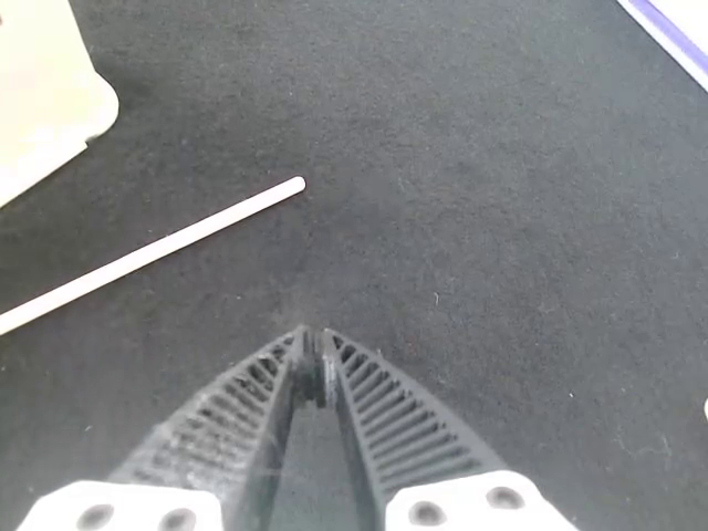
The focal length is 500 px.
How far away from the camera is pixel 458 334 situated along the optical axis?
18.0 centimetres

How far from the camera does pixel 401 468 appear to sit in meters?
0.09

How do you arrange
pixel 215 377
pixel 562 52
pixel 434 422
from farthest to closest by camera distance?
pixel 562 52 → pixel 215 377 → pixel 434 422

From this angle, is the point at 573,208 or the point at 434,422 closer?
the point at 434,422

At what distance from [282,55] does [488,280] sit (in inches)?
5.17

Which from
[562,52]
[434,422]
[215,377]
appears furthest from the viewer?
[562,52]

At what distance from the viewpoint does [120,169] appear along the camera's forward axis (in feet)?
0.63

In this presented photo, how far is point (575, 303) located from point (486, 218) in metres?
0.05

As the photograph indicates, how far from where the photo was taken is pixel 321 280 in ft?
0.60

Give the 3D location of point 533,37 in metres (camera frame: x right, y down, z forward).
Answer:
(0.088, -0.105, 0.240)

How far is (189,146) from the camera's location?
200 mm

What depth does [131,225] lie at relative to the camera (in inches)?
7.24

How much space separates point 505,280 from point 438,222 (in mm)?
33

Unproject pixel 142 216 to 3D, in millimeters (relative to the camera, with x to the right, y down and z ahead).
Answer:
(-76, -16, 186)

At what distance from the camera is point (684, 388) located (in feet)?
0.59

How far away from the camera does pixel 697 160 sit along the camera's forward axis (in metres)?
0.22

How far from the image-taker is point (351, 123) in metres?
0.21

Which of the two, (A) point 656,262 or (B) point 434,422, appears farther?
(A) point 656,262

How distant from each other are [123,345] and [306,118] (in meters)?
0.11

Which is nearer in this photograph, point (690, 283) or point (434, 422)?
point (434, 422)

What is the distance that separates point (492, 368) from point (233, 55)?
168 mm

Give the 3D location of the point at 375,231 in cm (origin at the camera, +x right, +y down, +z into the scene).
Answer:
(1.1, -1.0, 19.3)

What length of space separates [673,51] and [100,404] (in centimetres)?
29.2
